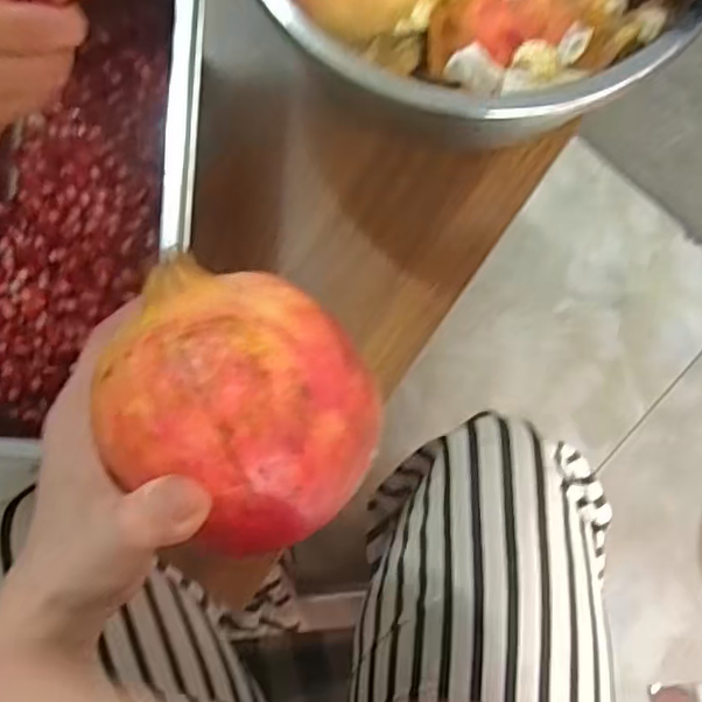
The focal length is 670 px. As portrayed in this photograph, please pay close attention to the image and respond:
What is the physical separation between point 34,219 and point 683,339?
2.595 ft

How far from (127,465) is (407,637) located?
30.5 cm

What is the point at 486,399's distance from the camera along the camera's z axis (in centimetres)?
89.5

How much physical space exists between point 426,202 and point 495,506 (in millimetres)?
206

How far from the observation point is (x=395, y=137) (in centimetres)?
47.1

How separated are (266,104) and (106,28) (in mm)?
108

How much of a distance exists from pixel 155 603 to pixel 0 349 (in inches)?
8.00

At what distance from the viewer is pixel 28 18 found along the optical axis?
12.90 inches

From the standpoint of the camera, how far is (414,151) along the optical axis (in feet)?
1.544

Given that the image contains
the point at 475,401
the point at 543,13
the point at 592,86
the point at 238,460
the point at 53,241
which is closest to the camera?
the point at 238,460

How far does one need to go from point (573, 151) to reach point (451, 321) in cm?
28.6

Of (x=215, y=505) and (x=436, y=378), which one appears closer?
(x=215, y=505)

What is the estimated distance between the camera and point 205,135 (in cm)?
46.9

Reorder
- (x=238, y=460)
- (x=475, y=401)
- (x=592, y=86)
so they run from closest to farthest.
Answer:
(x=238, y=460) → (x=592, y=86) → (x=475, y=401)

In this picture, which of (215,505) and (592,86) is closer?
(215,505)

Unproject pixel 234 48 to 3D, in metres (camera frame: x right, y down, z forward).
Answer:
(-0.074, -0.190, 0.481)

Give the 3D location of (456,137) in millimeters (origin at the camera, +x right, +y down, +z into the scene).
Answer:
(70, -134, 469)

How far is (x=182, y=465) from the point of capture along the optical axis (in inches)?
8.04

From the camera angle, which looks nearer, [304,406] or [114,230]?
[304,406]

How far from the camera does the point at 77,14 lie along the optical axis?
1.149 ft

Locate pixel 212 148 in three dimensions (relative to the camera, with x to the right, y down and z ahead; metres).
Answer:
(-0.088, -0.125, 0.467)

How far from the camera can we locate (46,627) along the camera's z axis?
0.801 feet

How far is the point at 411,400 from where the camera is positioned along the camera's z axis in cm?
89.8
